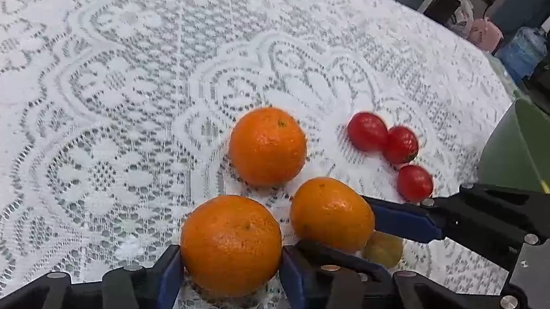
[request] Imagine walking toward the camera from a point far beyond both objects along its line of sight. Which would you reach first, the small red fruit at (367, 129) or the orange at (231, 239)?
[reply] the small red fruit
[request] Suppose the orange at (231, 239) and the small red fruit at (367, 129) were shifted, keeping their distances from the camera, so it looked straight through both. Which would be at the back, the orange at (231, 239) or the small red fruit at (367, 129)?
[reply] the small red fruit
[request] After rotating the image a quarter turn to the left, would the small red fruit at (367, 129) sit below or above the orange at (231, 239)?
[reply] above
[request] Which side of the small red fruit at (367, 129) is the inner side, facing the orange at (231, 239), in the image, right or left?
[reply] left
